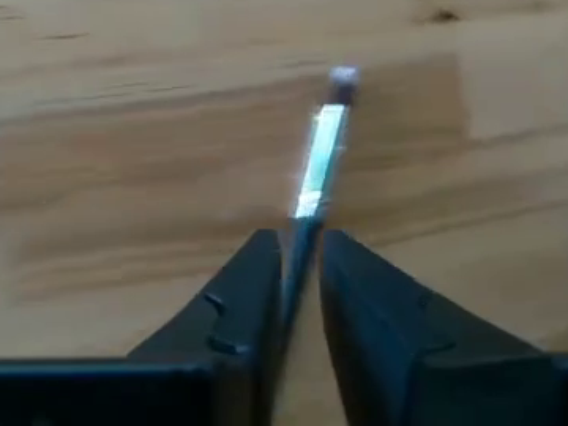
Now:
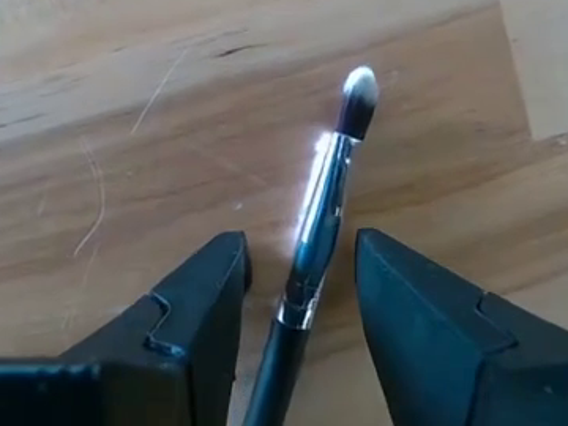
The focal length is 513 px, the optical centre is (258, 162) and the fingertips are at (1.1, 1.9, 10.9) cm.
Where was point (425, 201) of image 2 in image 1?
[401, 166]
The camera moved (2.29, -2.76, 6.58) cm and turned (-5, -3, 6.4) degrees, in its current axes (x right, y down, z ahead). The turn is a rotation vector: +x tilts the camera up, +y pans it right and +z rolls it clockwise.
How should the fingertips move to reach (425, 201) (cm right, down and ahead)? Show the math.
Match in image 1: (401, 166)
Lens distortion: small
Corrected for the turn = (401, 166) rotated by (5, 3, -6.4) degrees = (428, 103)
Disparity in y = 103 - 201 = -98 px
Pixels from centre = 103 - 162 = -59 px
Depth = (focal length · move down - pixels from centre · move ahead) / disparity = (513 · (-2.76) - (-59) · 6.58) / (-98) = (-1415.88 - (-388.22)) / (-98) = -1027.66 / (-98) = 10.5 cm
Right of the camera = (x - centre x) · depth / focal length = (425 - 258) · 10.5 / 513 = 3.4 cm
Down from the camera = (y - centre y) · depth / focal length = (201 - 162) · 10.5 / 513 = 0.8 cm
Offset = (right, down, depth) - fingertips = (3.4, 0.8, 10.5) - (1.1, 1.9, 10.9) = (2.3, -1.1, -0.4) cm
Between the fingers? maybe
